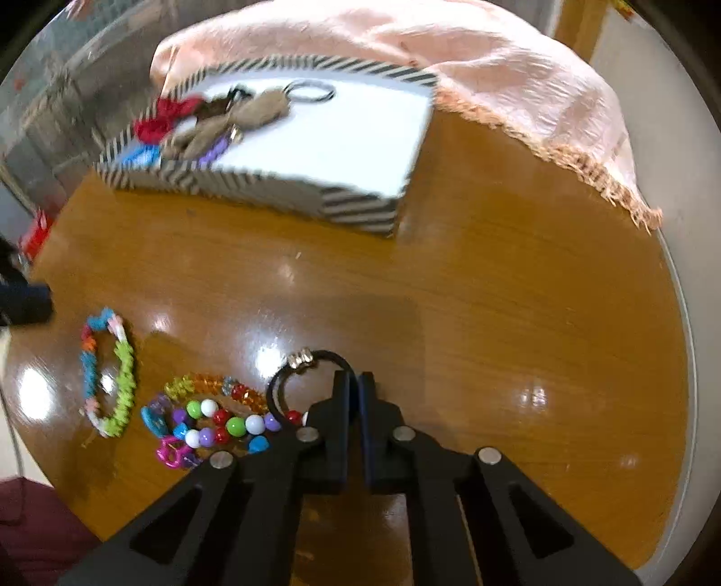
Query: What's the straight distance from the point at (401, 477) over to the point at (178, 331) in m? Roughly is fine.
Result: 0.15
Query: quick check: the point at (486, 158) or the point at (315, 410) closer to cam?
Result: point at (315, 410)
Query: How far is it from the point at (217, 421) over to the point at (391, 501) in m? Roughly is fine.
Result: 0.10
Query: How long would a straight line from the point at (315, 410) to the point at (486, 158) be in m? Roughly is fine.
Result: 0.25
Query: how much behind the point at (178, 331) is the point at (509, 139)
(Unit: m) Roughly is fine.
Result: 0.08
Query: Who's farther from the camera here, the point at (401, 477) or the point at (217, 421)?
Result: point at (217, 421)
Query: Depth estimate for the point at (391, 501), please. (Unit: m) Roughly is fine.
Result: 0.11
